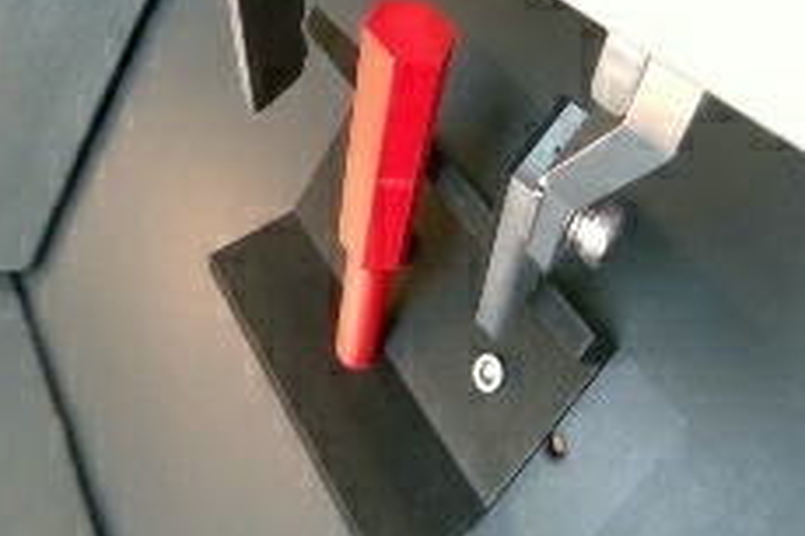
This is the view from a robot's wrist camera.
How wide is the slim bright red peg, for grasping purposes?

around 2.0 cm

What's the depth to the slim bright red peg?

around 12.6 cm

